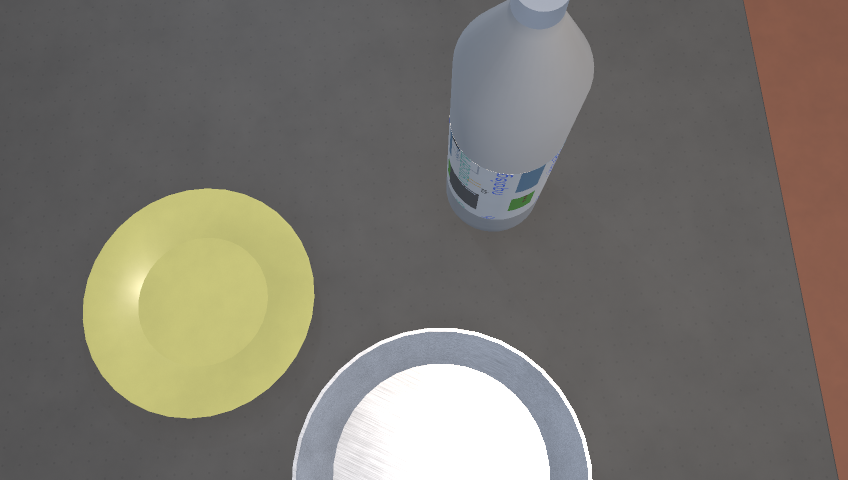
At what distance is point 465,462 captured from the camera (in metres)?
0.572

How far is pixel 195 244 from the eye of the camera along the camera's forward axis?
24.62 inches

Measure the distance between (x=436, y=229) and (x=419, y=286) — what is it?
0.057 m

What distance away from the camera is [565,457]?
55.3 centimetres

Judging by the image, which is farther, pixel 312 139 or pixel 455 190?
pixel 312 139

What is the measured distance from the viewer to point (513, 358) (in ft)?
1.839

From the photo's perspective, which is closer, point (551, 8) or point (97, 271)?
point (551, 8)

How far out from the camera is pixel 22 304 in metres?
0.618

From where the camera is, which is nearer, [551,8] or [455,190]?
[551,8]

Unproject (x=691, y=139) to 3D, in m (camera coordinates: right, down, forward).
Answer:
(0.261, -0.098, 0.649)

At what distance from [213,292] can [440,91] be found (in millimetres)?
293

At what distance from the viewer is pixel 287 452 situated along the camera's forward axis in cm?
58.1

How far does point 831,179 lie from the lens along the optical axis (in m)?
1.459

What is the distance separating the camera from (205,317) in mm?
608

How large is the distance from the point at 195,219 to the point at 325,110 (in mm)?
164

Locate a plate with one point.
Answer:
(198,303)

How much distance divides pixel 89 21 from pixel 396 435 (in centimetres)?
52.5

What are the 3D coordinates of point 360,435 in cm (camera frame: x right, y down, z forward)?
(-5.5, 17.0, 57.9)
